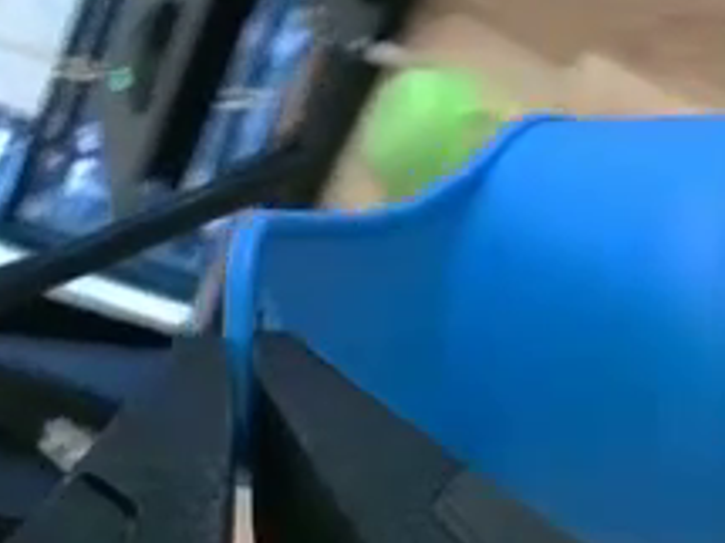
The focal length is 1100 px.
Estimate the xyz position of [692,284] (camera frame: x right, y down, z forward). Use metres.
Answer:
(0.035, 0.001, 0.130)

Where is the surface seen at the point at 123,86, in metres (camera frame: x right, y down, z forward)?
(-0.263, -0.204, 1.172)

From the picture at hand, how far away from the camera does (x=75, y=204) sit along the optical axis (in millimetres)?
3504

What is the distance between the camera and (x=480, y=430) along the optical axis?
0.135 meters

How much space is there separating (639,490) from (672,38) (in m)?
0.313

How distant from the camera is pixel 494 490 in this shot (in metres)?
0.076

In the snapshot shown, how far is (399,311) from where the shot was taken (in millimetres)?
132

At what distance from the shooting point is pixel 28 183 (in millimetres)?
3452

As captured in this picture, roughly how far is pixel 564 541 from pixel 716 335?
0.215ft

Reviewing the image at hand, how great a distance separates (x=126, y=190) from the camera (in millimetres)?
1094

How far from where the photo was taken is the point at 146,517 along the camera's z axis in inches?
2.66

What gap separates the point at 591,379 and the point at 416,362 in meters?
0.019

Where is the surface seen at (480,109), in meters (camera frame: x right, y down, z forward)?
(0.054, -0.078, 0.542)

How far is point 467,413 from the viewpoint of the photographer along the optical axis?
135 millimetres

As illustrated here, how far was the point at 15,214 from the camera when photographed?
348.2cm

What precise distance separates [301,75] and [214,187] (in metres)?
0.126

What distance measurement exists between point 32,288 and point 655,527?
2.002 ft
